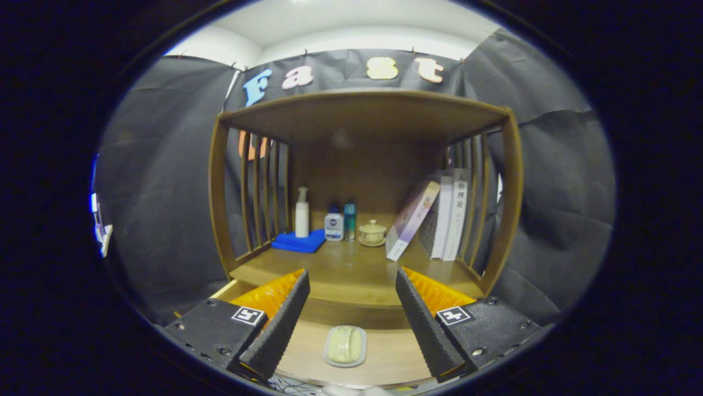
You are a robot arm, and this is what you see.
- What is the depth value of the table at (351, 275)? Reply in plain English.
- Close to 13.8 in.
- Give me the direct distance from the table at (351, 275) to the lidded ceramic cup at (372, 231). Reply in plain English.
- That's roughly 7.2 in.
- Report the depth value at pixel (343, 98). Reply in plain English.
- Roughly 9.2 in from the viewpoint.
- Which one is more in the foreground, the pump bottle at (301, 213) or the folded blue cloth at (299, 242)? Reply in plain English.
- The closer one is the folded blue cloth.
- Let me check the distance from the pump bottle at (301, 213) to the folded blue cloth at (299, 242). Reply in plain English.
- Just about 4.6 in.
